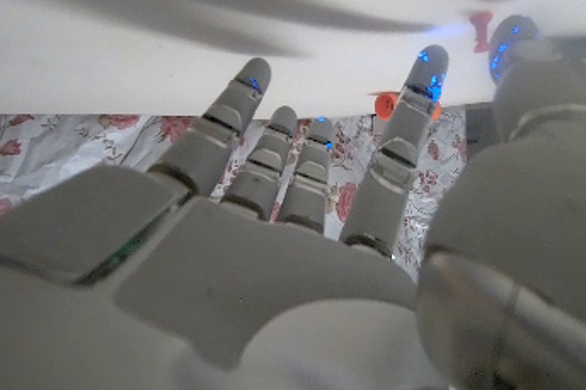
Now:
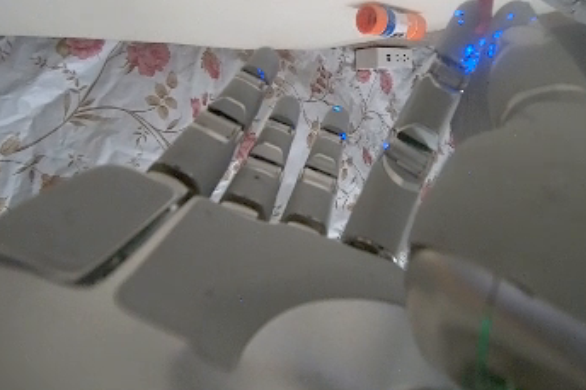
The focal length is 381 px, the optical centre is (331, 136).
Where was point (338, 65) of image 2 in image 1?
[356, 130]
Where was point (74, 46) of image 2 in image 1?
[114, 118]
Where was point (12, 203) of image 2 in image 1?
hidden
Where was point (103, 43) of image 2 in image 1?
[139, 116]
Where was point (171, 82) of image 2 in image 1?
hidden
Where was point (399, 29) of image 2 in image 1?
hidden
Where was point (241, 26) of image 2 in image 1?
[269, 106]
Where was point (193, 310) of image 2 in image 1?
on the gripper
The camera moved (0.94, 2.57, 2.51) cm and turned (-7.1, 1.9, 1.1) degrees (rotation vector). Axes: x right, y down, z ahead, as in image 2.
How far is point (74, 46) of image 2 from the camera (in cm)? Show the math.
In image 1: (114, 118)
Lens distortion: small, but non-square pixels can throw off triangulation
Depth by eye ~ 51.6 cm
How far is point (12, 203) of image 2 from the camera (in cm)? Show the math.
In image 1: hidden, so can't triangulate
Depth by eye ~ 48.2 cm
